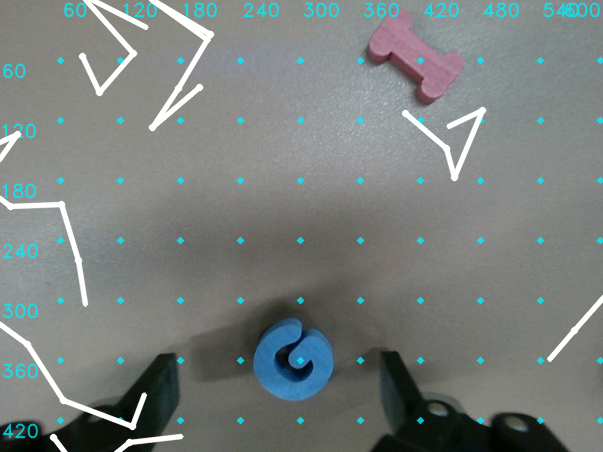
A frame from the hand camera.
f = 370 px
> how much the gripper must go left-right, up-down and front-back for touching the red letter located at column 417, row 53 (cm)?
The red letter located at column 417, row 53 is 5.0 centimeters right, 12.5 centimeters up and 2.3 centimeters back.
